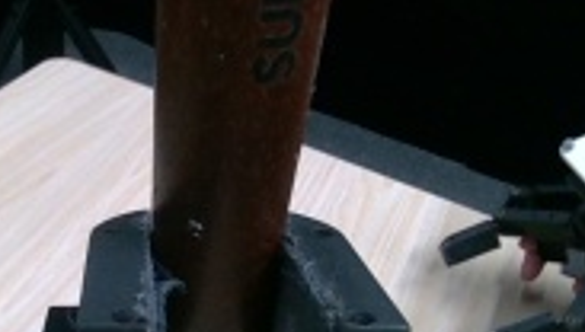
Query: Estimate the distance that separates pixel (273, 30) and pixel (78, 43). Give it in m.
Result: approx. 1.612 m
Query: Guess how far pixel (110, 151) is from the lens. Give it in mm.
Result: approx. 584 mm
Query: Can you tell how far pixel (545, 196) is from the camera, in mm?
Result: approx. 522 mm
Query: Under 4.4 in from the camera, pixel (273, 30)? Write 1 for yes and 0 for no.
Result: 1
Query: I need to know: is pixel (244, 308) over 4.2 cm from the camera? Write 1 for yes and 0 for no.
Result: 1
